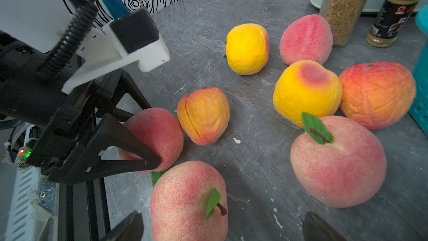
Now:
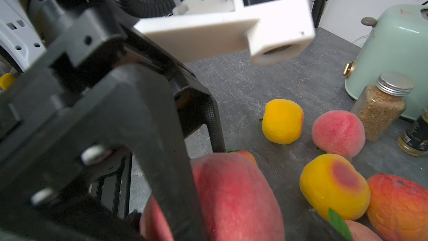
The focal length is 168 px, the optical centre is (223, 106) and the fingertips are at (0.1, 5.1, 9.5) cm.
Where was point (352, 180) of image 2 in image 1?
[322, 76]
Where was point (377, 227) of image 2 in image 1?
[353, 117]
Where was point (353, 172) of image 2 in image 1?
[322, 70]
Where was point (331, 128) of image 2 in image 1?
[297, 37]
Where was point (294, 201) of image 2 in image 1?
[271, 123]
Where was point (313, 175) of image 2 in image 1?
[283, 86]
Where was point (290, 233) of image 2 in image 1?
[271, 152]
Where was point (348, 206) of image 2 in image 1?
[320, 103]
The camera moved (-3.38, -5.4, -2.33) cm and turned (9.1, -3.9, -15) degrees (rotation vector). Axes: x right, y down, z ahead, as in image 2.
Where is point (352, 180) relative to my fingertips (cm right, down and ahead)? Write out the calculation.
Same point in image 1: (322, 76)
Lens distortion: small, but non-square pixels can throw off triangulation
Depth by eye ~ 20.3 cm
Right of the camera ~ 15.7 cm
Down from the camera ~ 8.4 cm
Offset = (right, down, depth) - fingertips = (15.7, 8.4, 20.3) - (0.1, 5.1, 9.5) = (15.6, 3.3, 10.8) cm
Between the fingers? no
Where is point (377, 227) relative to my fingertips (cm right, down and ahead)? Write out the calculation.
Same point in image 1: (353, 117)
Lens distortion: small, but non-square pixels can throw off triangulation
Depth by eye ~ 20.5 cm
Right of the camera ~ 19.0 cm
Down from the camera ~ 13.8 cm
Offset = (right, down, depth) - fingertips = (19.0, 13.8, 20.5) - (0.1, 5.1, 9.5) = (18.9, 8.7, 11.0) cm
Between the fingers? no
